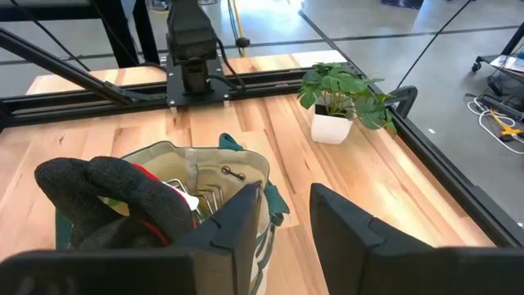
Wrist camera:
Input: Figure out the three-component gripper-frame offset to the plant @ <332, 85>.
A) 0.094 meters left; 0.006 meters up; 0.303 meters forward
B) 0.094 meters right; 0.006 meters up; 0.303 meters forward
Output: B
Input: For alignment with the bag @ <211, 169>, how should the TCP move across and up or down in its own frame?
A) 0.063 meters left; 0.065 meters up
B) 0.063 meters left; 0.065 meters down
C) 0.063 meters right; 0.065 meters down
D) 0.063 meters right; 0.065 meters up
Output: B
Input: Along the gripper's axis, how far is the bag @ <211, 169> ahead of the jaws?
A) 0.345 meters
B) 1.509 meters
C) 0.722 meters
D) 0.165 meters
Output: D
